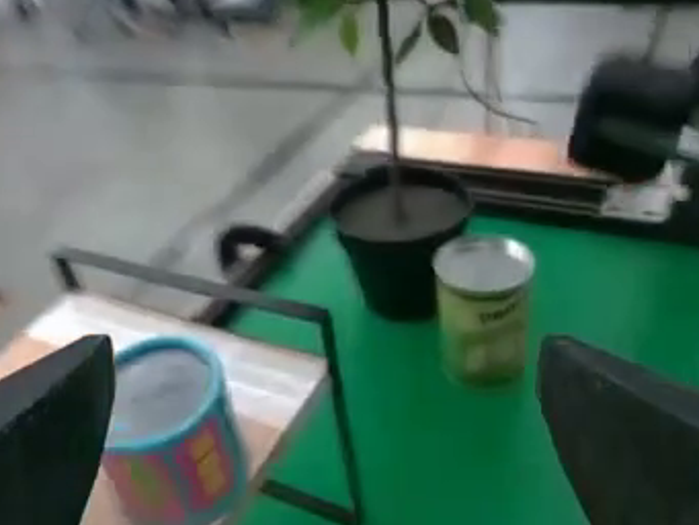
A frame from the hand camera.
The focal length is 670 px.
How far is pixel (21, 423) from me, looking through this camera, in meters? 0.071 meters
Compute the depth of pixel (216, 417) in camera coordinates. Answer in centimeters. 26.7 centimeters
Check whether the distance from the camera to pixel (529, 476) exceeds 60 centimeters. No
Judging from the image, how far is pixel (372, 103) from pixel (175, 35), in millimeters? 2071 millimeters
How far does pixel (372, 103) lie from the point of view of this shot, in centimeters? 310.7 centimeters
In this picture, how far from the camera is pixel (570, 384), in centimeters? 10.1 centimeters
